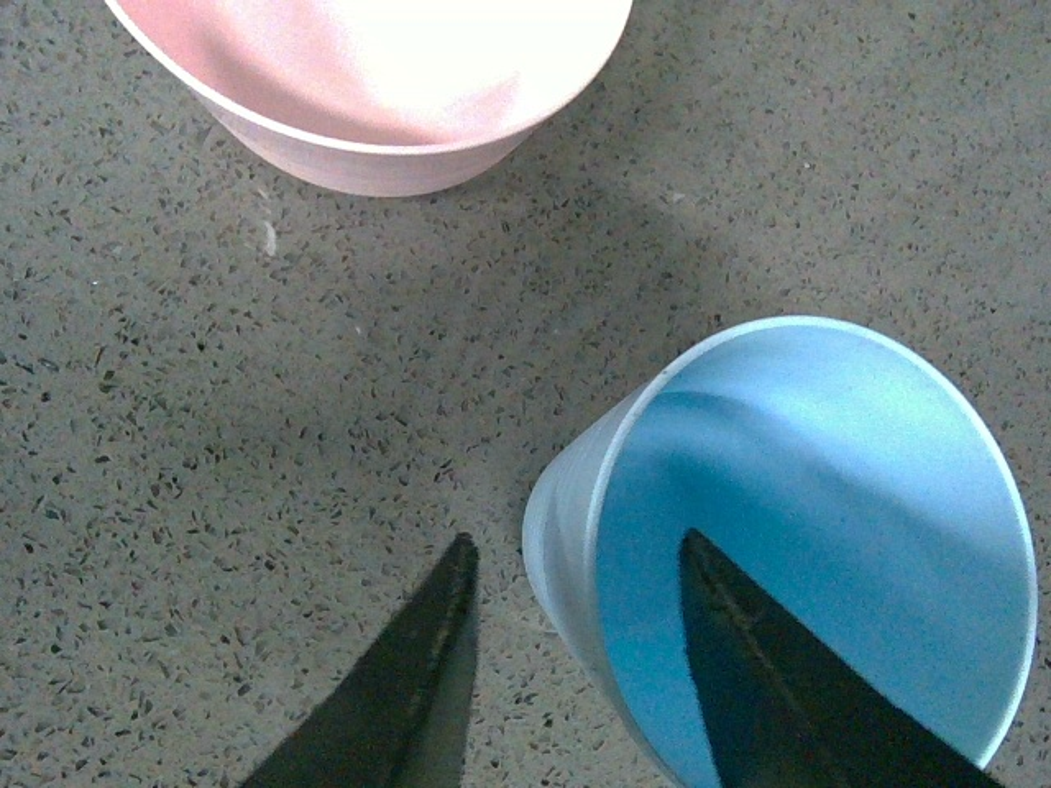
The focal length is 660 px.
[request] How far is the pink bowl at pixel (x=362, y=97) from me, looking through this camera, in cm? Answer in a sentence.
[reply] That's 17.0 cm.
